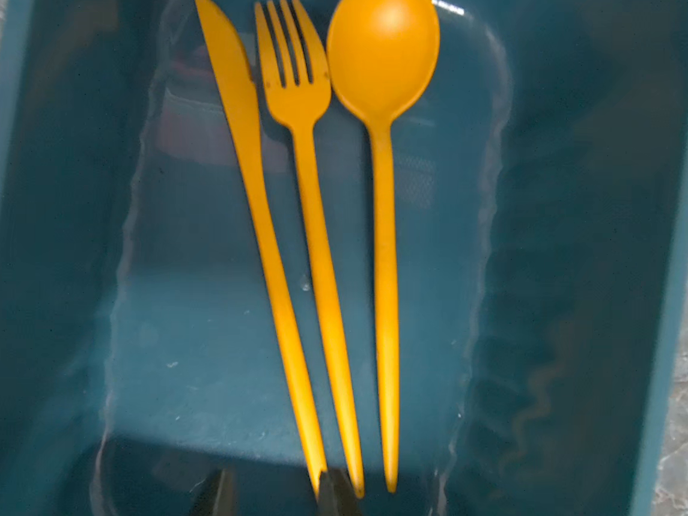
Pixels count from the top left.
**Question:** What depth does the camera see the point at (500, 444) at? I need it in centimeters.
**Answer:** Estimated at 15.3 cm.

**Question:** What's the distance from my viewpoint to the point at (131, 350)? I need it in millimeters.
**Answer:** It's 135 mm away.

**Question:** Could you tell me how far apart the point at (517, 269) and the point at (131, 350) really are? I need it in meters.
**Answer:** About 0.143 m, straight-line.

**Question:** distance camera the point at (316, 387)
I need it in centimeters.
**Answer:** Roughly 15.4 cm.

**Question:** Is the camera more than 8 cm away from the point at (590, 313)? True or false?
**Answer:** True.

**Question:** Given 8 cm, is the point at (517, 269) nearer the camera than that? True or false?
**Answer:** False.

